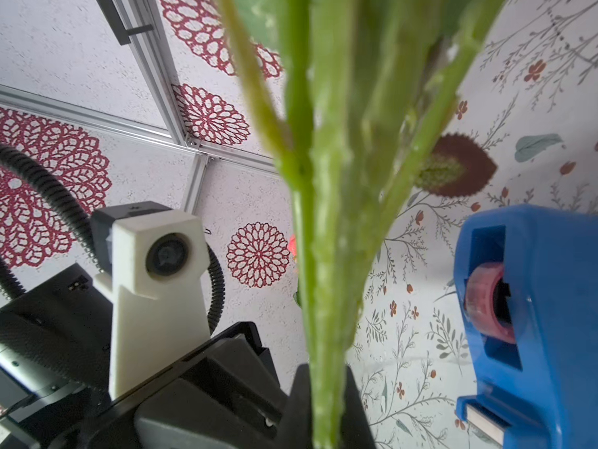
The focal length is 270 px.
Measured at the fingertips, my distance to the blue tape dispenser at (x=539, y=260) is 4.3 in.
